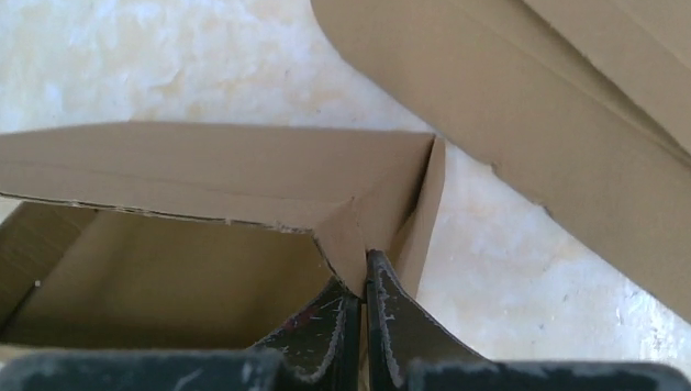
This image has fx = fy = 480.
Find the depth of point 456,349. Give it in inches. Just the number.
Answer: 3.0
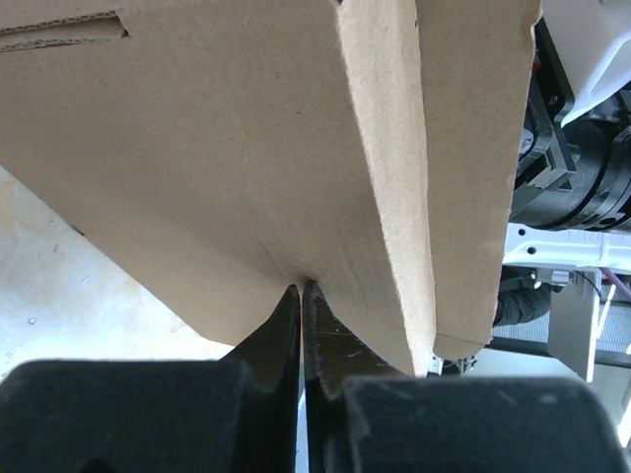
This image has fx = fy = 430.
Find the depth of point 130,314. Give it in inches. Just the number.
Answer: 8.1
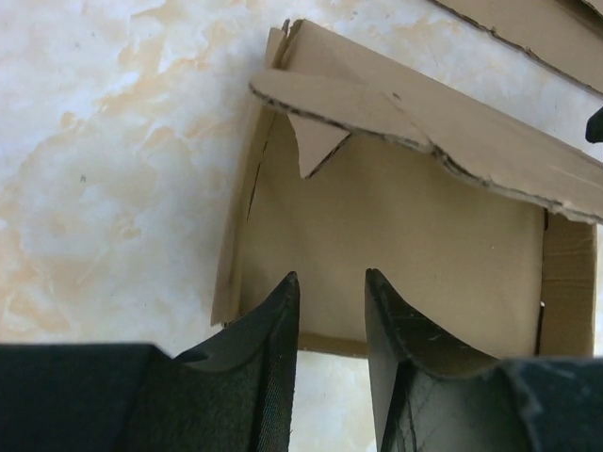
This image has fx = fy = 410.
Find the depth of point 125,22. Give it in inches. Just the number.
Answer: 7.5
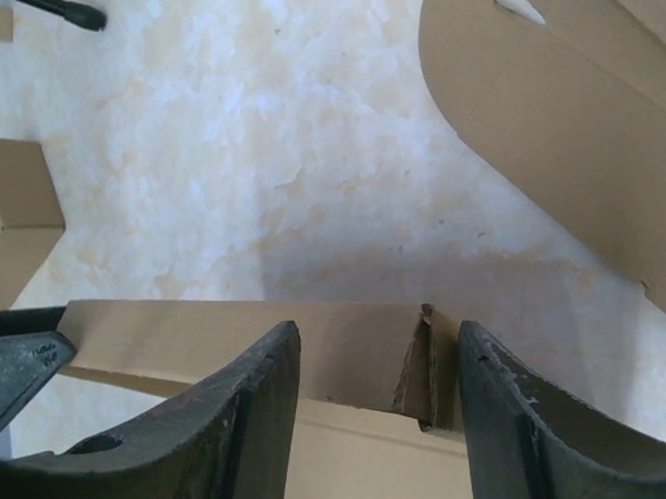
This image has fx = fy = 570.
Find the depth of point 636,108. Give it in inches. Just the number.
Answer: 8.3
